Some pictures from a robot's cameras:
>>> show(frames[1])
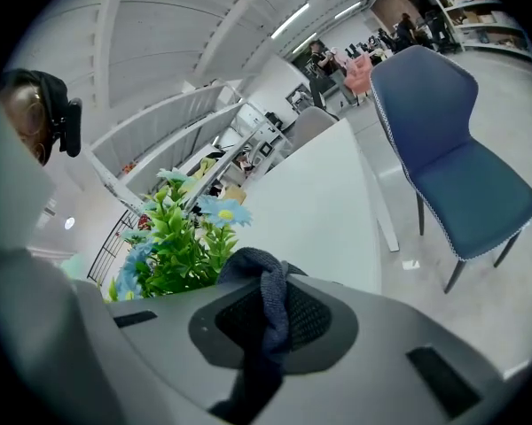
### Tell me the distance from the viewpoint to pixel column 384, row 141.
1.06 m

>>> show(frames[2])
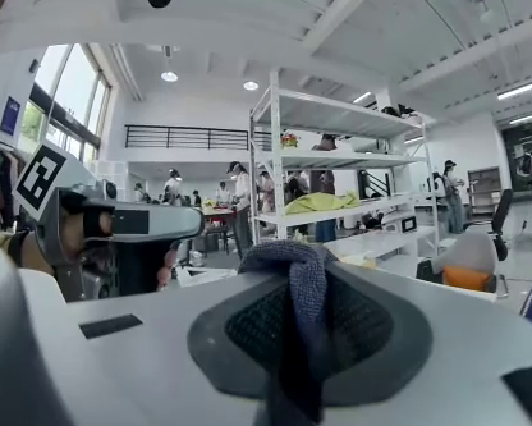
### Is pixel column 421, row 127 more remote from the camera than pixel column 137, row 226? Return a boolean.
True

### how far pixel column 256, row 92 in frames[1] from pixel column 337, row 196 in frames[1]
6.26 m

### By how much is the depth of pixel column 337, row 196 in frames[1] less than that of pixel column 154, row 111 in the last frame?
6.14 m

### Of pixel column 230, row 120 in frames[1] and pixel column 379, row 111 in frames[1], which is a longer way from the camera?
Pixel column 230, row 120 in frames[1]

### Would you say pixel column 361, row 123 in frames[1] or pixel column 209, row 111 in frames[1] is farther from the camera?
Pixel column 209, row 111 in frames[1]

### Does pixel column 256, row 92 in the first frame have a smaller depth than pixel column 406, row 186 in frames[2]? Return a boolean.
False

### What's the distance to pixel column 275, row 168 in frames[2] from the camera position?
1.13 m

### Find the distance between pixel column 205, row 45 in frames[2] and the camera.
1.44 m

